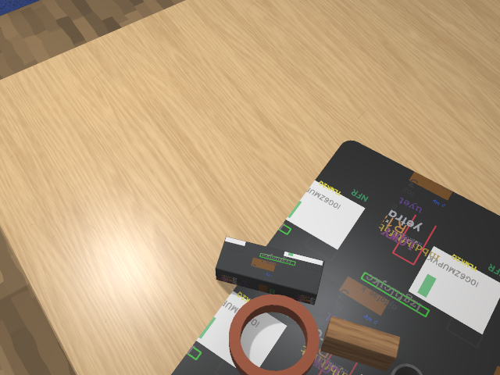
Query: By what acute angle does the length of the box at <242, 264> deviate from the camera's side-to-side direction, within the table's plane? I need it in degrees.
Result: 15
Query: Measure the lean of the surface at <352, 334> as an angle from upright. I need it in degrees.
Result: 90
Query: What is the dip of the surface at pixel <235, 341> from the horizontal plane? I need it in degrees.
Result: 0
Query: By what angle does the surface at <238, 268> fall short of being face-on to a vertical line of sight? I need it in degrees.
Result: 0
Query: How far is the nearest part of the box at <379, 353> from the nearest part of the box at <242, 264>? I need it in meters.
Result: 0.034
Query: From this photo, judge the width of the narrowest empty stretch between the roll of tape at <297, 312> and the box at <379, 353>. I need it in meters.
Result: 0.004
